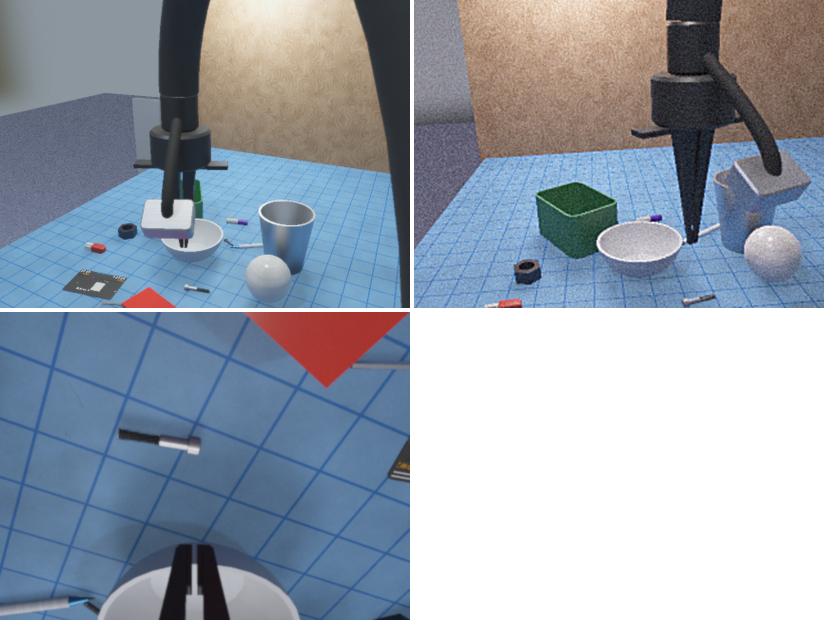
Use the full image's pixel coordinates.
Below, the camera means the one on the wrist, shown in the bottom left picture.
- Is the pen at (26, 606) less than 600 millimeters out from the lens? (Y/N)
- Y
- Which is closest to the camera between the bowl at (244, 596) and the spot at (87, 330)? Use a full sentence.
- Between the bowl at (244, 596) and the spot at (87, 330), the one that comes first in depth is the spot at (87, 330).
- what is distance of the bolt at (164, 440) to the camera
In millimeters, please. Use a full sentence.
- The depth of the bolt at (164, 440) is 191 millimeters.
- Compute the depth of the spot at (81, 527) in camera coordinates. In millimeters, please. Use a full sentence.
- The distance from the camera to the spot at (81, 527) is 230 millimeters.
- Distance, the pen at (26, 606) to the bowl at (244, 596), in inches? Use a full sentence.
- In the real scene, the pen at (26, 606) and the bowl at (244, 596) are separated by 5.5 inches, point to point.
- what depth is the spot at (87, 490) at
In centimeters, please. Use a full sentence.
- From the viewpoint of this photo, the spot at (87, 490) is 21.5 centimeters away.
